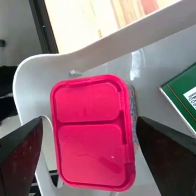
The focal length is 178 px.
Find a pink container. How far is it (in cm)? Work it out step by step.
Location: (91, 130)
Opposite edges: (54, 138), (133, 131)
Size in pixels = sqrt((133 - 54)^2 + (138 - 131)^2) = 79 px
True size ≈ 4.8 cm
Depth = focal length * true size / size in pixels = 178 * 4.8 / 79 = 10.8 cm
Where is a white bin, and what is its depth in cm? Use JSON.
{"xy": [83, 49], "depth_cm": 13.4}
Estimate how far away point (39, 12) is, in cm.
21.3
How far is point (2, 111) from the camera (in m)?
0.839
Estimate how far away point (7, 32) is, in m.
1.256
